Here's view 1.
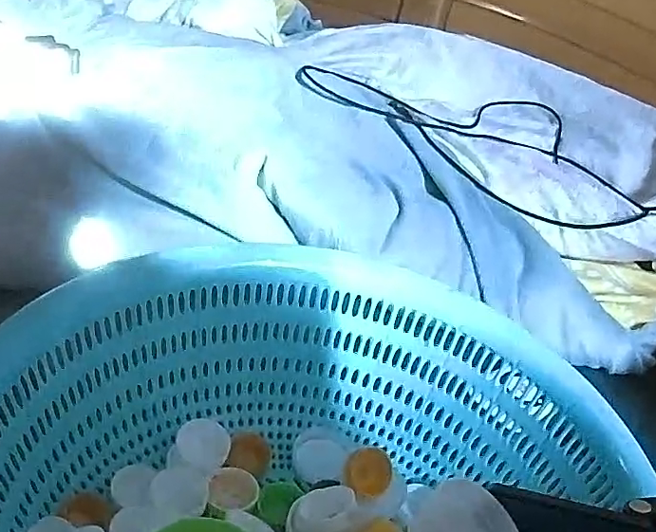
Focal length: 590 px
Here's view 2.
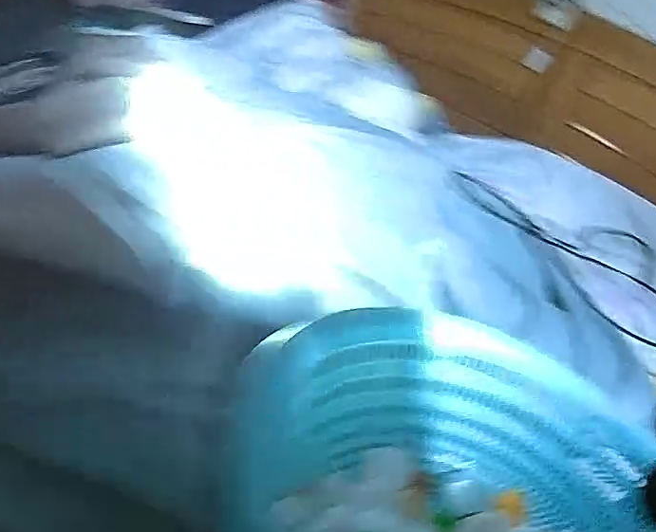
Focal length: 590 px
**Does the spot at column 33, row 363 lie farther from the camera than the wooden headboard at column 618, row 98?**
no

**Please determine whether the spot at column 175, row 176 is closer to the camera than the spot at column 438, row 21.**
yes

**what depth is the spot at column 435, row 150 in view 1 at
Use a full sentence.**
Looking through the camera, the spot at column 435, row 150 in view 1 is about 23.6 in away.

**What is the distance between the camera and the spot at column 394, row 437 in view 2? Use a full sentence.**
The camera depth at the spot at column 394, row 437 in view 2 is 16.9 in.

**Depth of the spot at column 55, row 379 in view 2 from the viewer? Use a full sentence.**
The spot at column 55, row 379 in view 2 appears at a camera distance of 15.5 in.

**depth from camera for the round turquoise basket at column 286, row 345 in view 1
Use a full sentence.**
The z-distance from the camera to the round turquoise basket at column 286, row 345 in view 1 is 14.3 in.

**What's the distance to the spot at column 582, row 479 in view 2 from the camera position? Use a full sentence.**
Looking through the camera, the spot at column 582, row 479 in view 2 is about 16.6 in away.

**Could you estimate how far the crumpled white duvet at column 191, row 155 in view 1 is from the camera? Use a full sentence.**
The crumpled white duvet at column 191, row 155 in view 1 has a depth from the camera of 19.7 in.

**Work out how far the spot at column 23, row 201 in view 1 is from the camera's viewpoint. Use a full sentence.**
From where the picture was taken, the spot at column 23, row 201 in view 1 is about 19.0 in away.

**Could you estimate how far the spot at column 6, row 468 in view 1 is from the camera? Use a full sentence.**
The picture puts the spot at column 6, row 468 in view 1 at a depth of 8.7 in.

